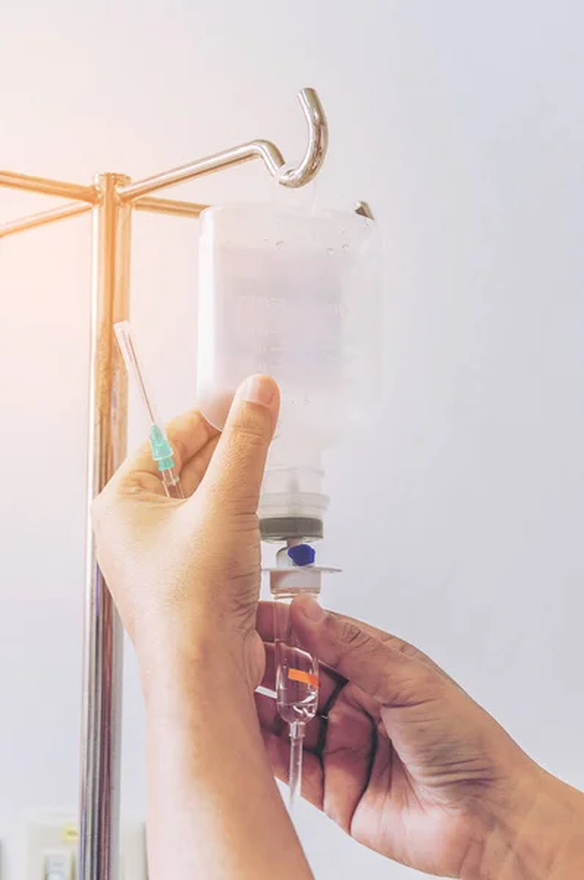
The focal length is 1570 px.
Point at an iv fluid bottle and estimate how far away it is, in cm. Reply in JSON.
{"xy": [291, 339], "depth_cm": 81.5}
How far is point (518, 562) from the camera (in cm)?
115.5
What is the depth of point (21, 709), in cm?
111.1
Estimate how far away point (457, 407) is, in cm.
116.4
